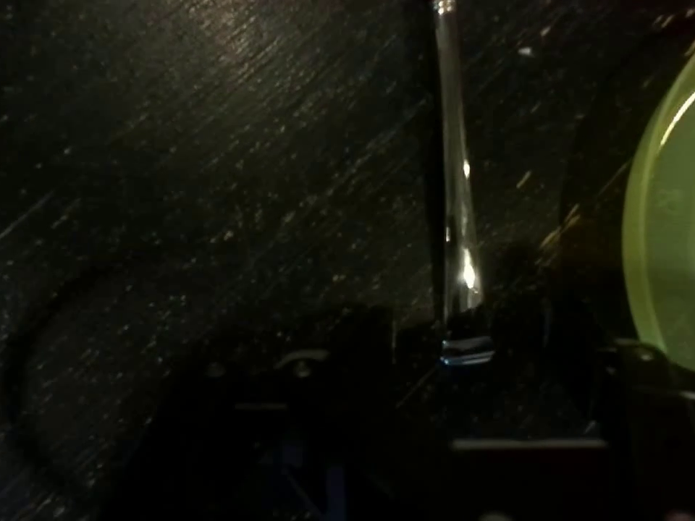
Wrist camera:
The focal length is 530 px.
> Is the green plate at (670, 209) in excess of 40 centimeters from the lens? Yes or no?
no
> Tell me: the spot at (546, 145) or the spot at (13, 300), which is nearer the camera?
the spot at (13, 300)
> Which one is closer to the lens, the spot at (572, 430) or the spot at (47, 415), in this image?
the spot at (47, 415)
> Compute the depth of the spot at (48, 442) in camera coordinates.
14.9 centimeters
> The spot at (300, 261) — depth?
16.1 centimeters
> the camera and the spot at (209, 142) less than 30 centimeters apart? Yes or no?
yes
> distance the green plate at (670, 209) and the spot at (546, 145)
5.0 centimeters
